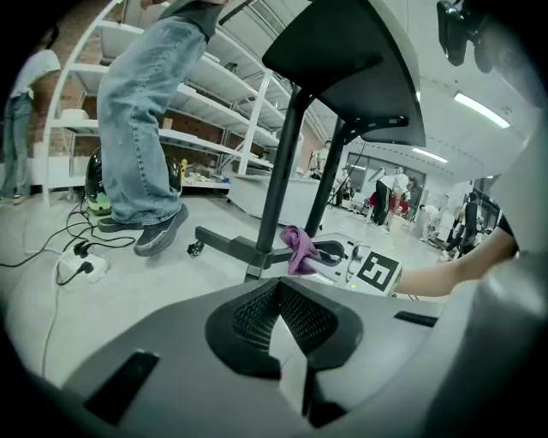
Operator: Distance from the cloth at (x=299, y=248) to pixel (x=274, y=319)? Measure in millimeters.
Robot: Approximately 165 millimeters.
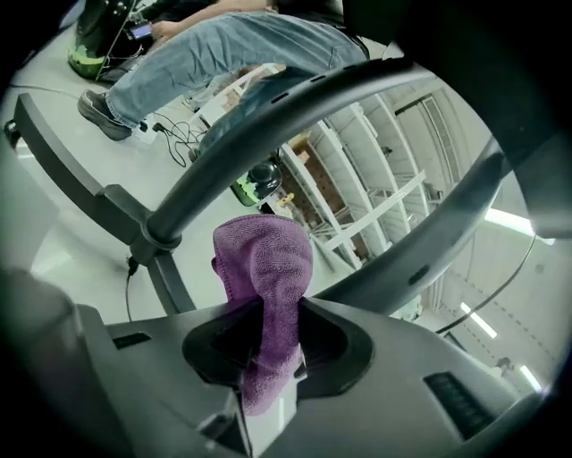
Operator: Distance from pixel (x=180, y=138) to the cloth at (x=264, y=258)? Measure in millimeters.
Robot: Approximately 1053 millimeters.
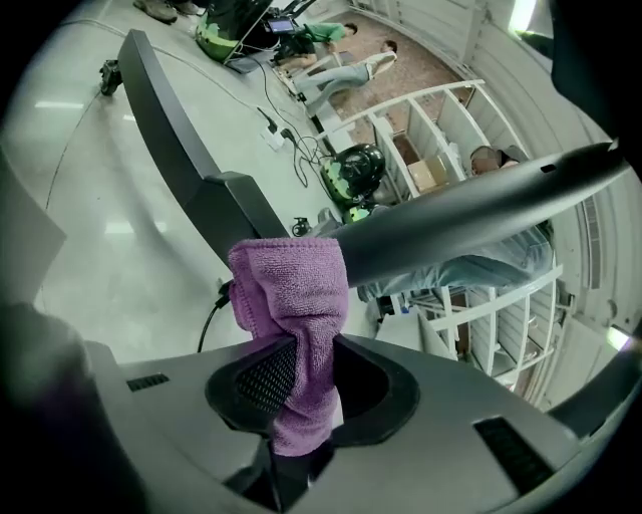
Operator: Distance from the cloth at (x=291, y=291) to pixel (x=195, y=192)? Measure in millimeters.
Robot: Approximately 117 millimeters.
